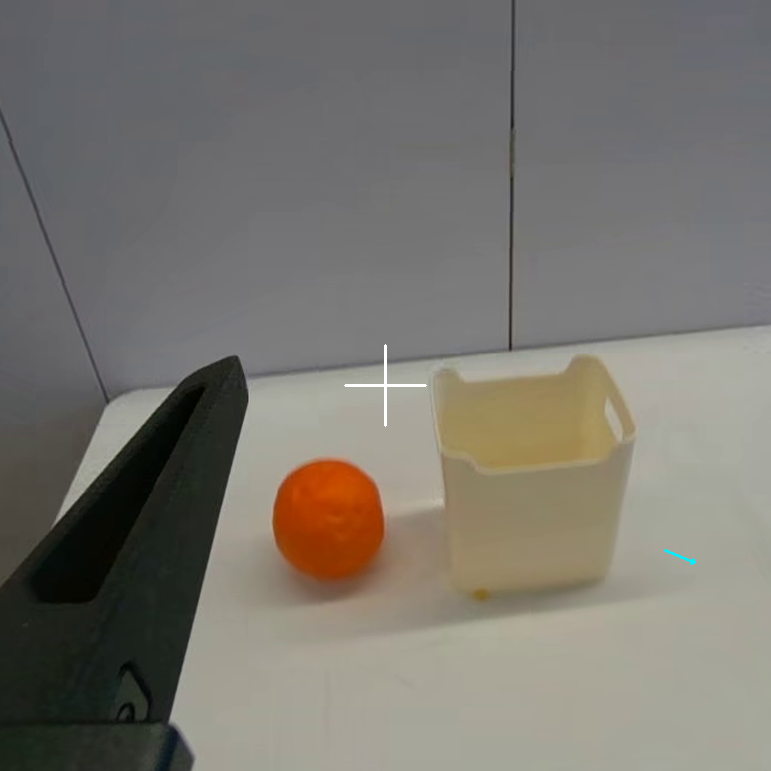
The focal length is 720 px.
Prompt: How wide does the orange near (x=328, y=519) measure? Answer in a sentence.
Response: The span of the orange near (x=328, y=519) from edge to edge is 2.8 inches.

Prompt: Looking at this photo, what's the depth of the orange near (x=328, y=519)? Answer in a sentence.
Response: The depth of the orange near (x=328, y=519) is 17.8 inches.

